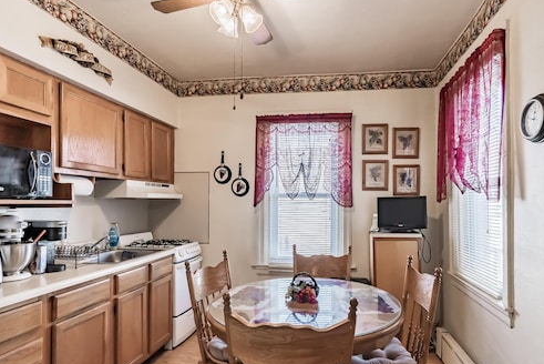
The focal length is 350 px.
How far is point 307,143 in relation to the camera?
3.62 m

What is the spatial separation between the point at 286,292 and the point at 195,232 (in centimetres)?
203

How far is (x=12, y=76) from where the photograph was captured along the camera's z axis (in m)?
2.16

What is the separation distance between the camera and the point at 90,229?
320 centimetres

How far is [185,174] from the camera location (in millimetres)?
3998

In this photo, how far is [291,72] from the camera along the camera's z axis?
3.62 m

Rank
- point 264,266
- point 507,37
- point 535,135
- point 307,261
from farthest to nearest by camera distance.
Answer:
point 264,266
point 307,261
point 507,37
point 535,135

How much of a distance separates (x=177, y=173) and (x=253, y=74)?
1377 mm

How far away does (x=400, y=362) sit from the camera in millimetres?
1689

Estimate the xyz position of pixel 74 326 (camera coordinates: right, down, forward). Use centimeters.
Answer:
(-114, 85, 209)

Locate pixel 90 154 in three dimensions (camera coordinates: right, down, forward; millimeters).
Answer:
(-1361, -199, 2758)

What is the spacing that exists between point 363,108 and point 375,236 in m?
1.37

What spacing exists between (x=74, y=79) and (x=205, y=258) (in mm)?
2132

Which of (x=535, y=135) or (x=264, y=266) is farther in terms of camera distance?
(x=264, y=266)

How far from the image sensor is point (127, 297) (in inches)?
102

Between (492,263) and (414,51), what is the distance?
191cm

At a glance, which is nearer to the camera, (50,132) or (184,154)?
(50,132)

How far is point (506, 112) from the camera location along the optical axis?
75.9 inches

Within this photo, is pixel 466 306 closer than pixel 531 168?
No

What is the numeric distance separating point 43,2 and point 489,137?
2.91 meters

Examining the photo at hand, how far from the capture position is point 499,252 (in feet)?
6.80

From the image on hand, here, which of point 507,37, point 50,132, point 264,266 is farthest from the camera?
point 264,266

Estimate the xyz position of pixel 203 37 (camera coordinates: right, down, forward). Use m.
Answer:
(-0.54, -1.15, 2.89)
